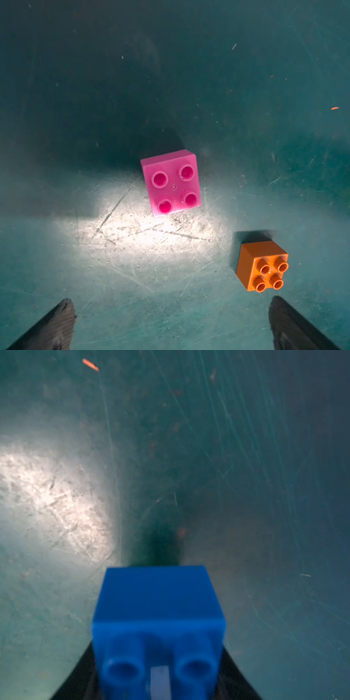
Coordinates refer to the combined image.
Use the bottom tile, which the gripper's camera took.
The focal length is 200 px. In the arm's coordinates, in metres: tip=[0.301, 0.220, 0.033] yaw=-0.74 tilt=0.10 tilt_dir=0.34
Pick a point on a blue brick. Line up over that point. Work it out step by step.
Blue brick: pixel (158, 601)
Going straight down, the gripper lands at: (155, 595)
Offset right in the image: about -0.003 m
Offset up in the image: about 0.035 m (measured in the arm's xy plane; from this camera angle, the point appears below the landing spot)
Image right, in the arm's axes = (cos(yaw), sin(yaw)) = (cos(-0.74), sin(-0.74)) = (0.738, -0.674)
Image up, in the arm's axes = (-sin(yaw), cos(yaw)) = (0.674, 0.738)
Move = offset right * image right + offset up * image up = -0.003 * (0.738, -0.674) + 0.035 * (0.674, 0.738) = (0.021, 0.028) m
Target = tip + move = (0.301, 0.220) + (0.021, 0.028) = (0.322, 0.248) m
Length of the move = sqrt(0.021^2 + 0.028^2) = 0.035 m
Lined up before moving (within 0.02 m)? 0.035 >= 0.02, so no
